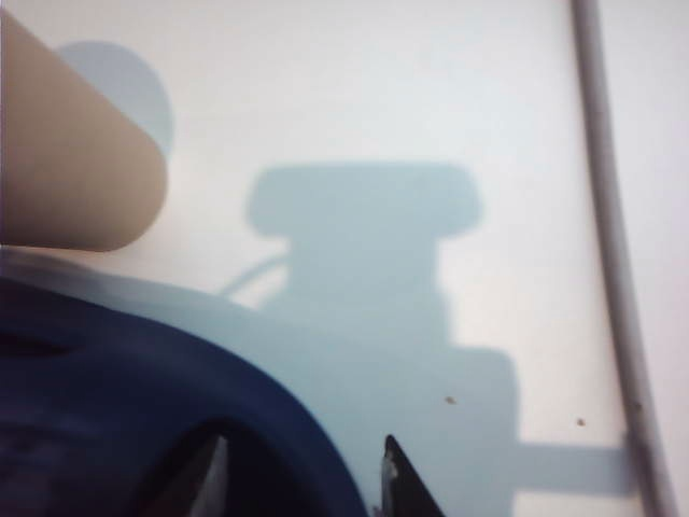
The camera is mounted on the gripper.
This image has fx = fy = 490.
Prompt: Find the depth of point (609, 378). I need it in inches. Just the number.
Response: 6.5

Prompt: Work out how far the cup seen at (76, 161) is from the camera's viewpoint. I need it in inches. Just the number.
Response: 5.0

Prompt: camera to point (484, 292) distance pls
I need it in inches. Just the number.
Response: 6.8

Prompt: Point (407, 28) is how far from the camera? I need it in inches. Just the number.
Response: 7.4

Prompt: How far is point (404, 17) from me, looking through this camera? I need it in inches. Just the number.
Response: 7.4

Prompt: Out of point (378, 319) and point (103, 145), which one is the farther away?
Response: point (378, 319)

